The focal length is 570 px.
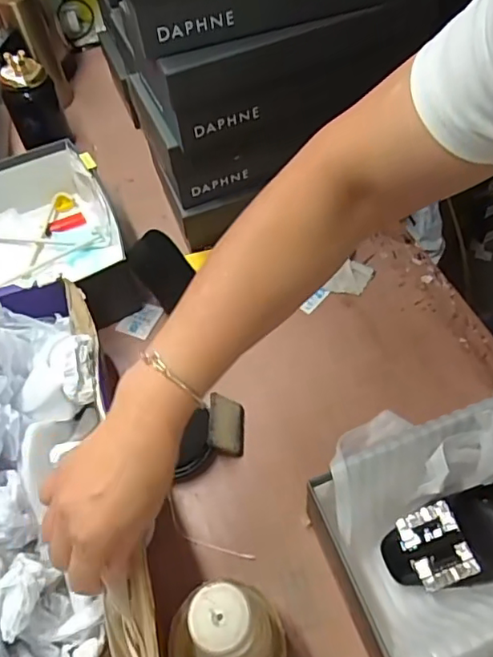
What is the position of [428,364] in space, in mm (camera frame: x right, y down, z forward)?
(207, 40, 647)

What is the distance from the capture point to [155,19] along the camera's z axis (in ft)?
1.602

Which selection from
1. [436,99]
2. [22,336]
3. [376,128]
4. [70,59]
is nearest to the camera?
[436,99]

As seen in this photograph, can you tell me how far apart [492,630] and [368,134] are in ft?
1.199

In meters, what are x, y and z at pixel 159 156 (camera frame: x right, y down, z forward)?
(-0.109, -0.216, 0.701)

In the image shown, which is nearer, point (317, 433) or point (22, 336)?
point (22, 336)

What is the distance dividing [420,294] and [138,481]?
45.7cm

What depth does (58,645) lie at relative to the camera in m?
0.424

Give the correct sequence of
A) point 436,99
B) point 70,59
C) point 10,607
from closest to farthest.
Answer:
1. point 436,99
2. point 10,607
3. point 70,59

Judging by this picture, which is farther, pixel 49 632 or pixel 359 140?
pixel 49 632

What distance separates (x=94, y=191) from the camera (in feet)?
2.456

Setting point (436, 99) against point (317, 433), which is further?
point (317, 433)

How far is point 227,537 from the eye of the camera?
55.9 centimetres

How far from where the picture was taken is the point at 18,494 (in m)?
0.440

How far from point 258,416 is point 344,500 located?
15.7 cm

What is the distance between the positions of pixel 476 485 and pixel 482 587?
84mm

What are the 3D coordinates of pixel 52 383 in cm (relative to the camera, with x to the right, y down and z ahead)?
(-16.7, 4.7, 49.1)

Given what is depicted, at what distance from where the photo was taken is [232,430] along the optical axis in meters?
0.608

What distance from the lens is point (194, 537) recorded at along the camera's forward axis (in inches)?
21.99

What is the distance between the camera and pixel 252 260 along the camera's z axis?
0.369 metres

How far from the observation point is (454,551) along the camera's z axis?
1.617 ft

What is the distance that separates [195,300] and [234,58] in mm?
276

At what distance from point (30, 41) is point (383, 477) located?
81.3cm
